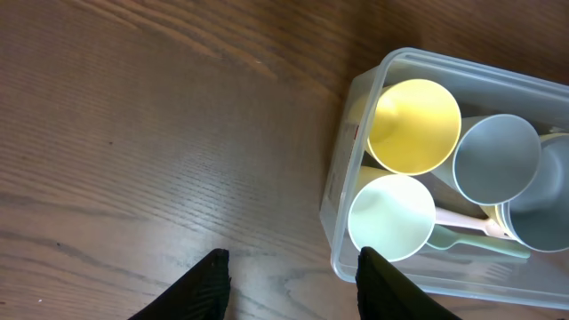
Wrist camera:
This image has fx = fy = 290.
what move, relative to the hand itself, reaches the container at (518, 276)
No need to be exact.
Right 30 centimetres, then down 23 centimetres, then forward 20 centimetres.
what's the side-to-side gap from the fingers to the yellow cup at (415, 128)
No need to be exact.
Right 12 centimetres.
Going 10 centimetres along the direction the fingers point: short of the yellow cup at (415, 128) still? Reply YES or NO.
YES.
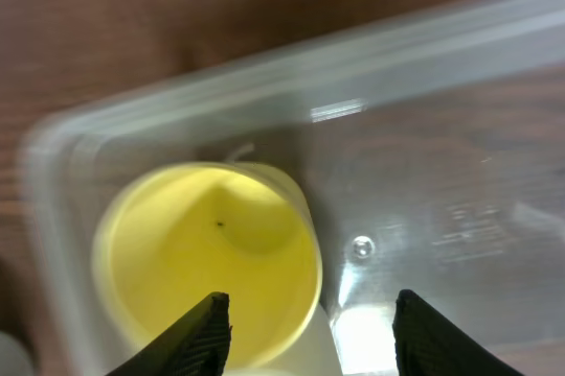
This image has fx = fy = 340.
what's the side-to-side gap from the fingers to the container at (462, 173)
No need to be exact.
Right 9 centimetres.
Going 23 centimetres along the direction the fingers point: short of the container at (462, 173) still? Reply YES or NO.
NO.
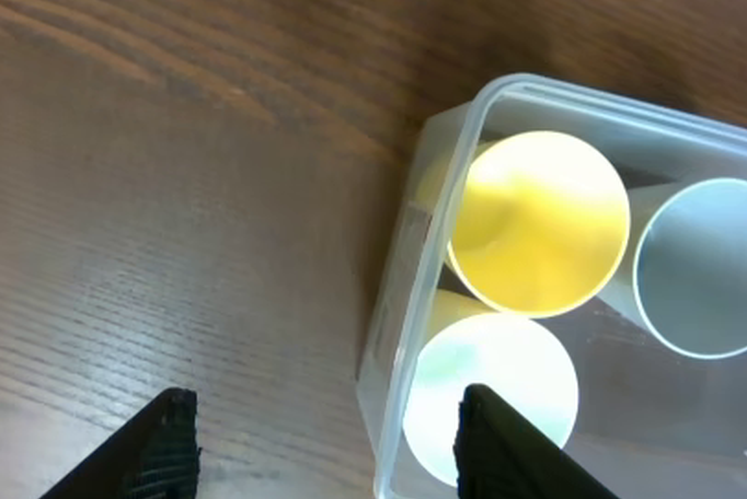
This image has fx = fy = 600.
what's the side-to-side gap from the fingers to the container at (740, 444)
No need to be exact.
Right 26 centimetres.
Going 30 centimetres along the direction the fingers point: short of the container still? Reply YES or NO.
NO.
